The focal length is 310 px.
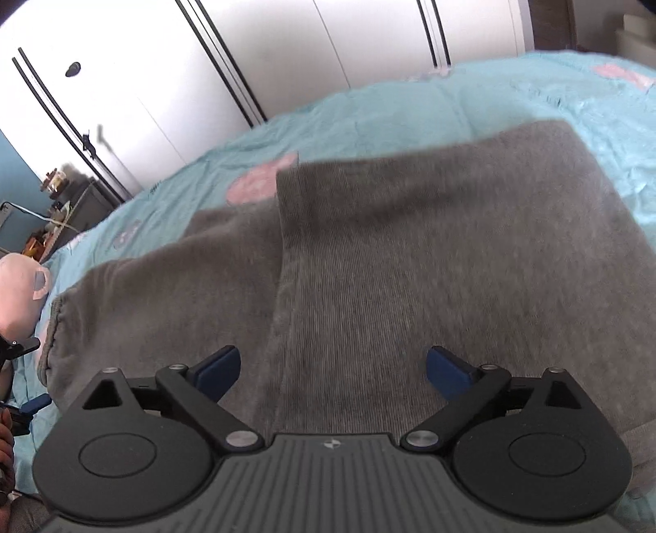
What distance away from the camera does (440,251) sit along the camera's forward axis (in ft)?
0.61

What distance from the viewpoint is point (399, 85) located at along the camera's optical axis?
410 millimetres

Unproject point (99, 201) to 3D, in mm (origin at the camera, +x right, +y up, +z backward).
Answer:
(-1165, 374, -1152)

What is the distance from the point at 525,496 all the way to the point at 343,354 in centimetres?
14.0

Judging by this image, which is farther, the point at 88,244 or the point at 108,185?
the point at 108,185

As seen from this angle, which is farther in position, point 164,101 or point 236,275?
point 164,101

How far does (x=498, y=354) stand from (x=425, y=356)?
0.133 feet

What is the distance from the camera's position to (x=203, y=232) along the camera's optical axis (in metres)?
0.28

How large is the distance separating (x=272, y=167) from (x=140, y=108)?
1120 mm

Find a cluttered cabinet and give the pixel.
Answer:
(69, 201)

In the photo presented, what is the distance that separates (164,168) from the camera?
123.1cm

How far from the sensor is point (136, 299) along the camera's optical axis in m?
0.27

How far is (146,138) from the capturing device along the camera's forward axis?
3.561ft

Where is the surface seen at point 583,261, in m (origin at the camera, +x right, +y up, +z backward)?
(0.148, 0.010, -0.137)

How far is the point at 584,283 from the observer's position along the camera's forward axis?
13.2cm

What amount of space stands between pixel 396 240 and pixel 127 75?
1348 mm

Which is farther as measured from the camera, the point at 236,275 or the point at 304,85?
the point at 304,85

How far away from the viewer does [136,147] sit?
1102mm
